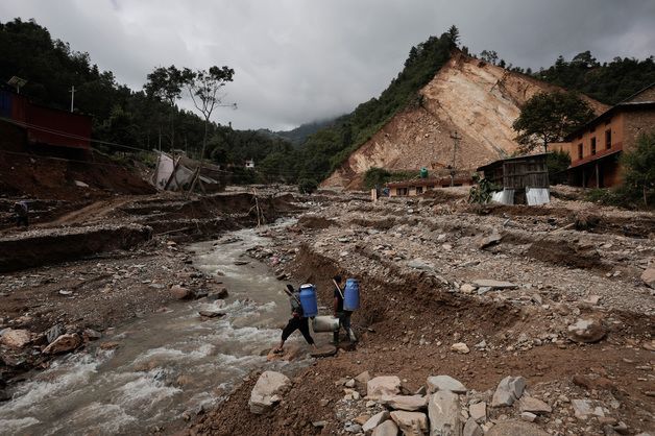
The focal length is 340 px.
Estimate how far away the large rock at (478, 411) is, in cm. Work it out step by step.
Endpoints: (477, 402), (477, 421)
True size: about 22.0 cm
Size in pixels = 421 - 402 = 19 px
Distance from the camera = focal length * true size / size in pixels = 340 * 22.0 / 19 = 393.7 cm
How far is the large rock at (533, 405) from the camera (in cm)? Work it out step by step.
Endpoints: (518, 404), (551, 408)
True size: about 37.8 cm
Size in pixels = sqrt((551 - 518)^2 + (408 - 404)^2) = 33 px
Distance from the camera = focal length * true size / size in pixels = 340 * 37.8 / 33 = 389.5 cm
